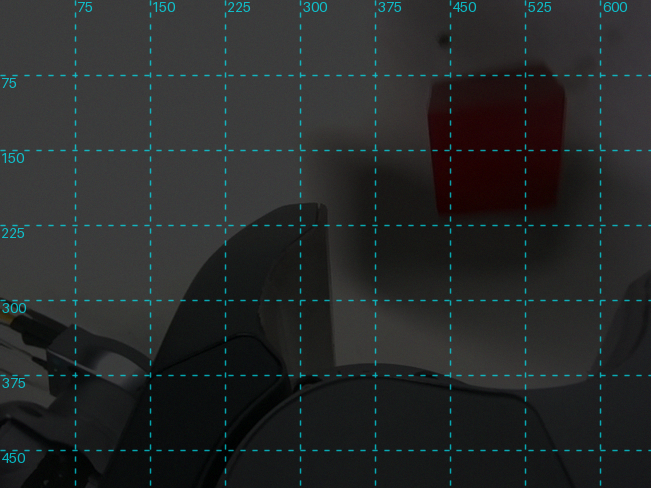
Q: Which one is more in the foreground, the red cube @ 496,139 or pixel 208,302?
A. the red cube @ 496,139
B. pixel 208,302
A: B
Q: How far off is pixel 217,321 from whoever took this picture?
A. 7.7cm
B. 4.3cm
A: A
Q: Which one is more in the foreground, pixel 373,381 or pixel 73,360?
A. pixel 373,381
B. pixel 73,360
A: A
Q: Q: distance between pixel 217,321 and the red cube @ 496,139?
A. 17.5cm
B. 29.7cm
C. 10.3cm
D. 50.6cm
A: C
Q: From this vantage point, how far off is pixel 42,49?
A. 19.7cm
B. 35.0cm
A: A
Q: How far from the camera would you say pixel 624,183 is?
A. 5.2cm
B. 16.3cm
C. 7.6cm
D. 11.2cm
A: B
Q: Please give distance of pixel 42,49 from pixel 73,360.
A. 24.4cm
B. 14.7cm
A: A
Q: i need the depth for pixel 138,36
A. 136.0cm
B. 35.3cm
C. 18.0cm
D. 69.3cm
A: C
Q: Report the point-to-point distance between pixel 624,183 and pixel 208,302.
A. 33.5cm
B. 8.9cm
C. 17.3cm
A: C
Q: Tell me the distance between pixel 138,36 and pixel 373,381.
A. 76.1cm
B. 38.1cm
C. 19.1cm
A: C
